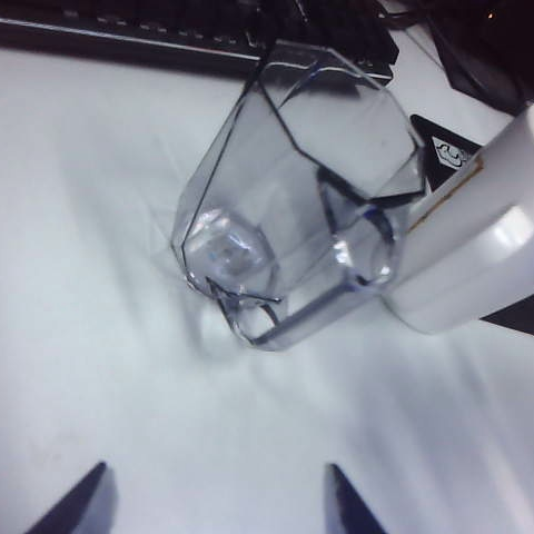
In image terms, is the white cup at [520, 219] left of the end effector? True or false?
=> False
